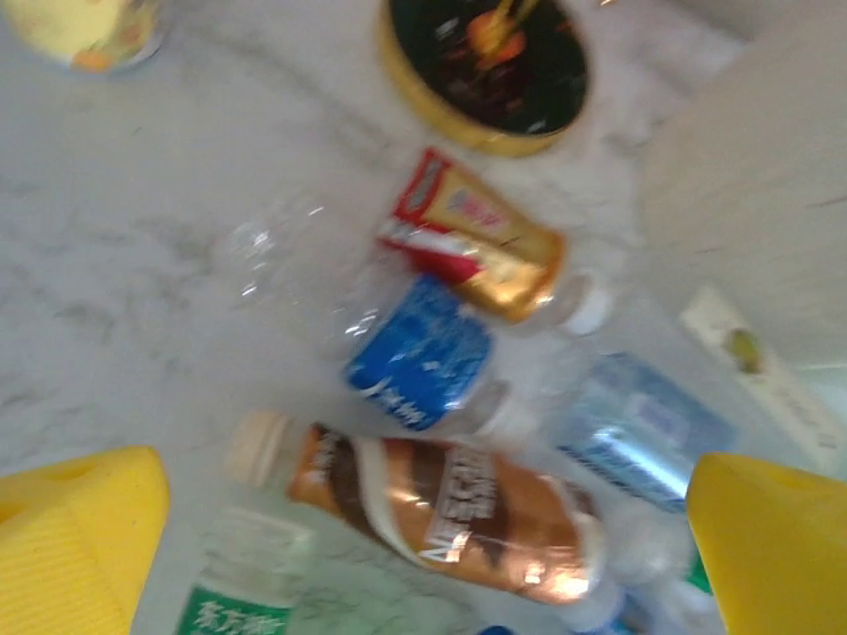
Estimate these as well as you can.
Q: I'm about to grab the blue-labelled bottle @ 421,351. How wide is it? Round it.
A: 6cm
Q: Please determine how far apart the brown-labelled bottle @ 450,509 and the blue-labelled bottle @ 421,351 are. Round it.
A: 7cm
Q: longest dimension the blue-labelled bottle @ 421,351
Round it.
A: 17cm
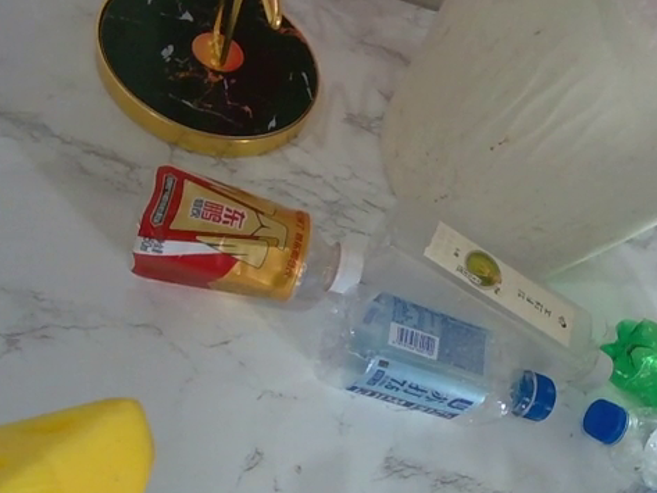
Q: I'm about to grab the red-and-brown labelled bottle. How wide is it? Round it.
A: 6cm
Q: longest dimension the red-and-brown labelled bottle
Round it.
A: 13cm
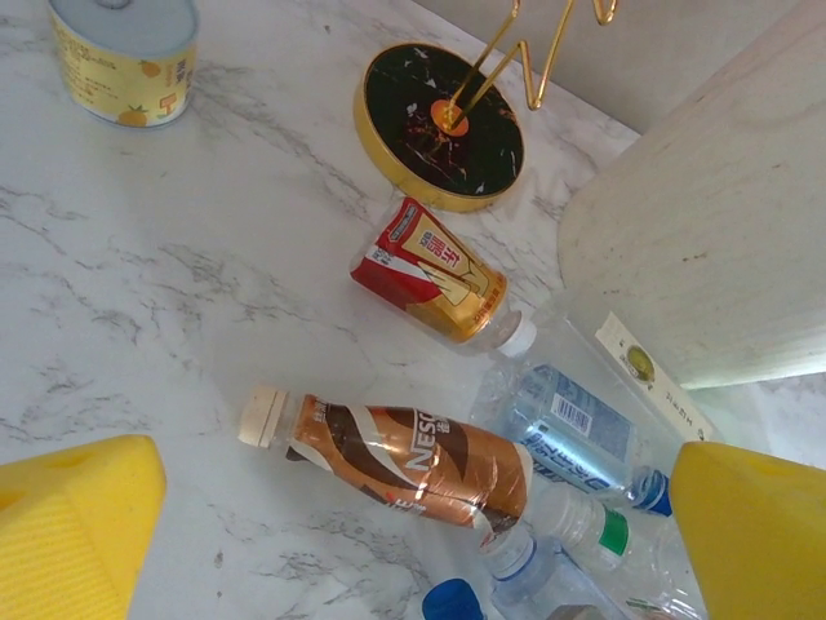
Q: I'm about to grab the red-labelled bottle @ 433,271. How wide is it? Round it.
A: 6cm
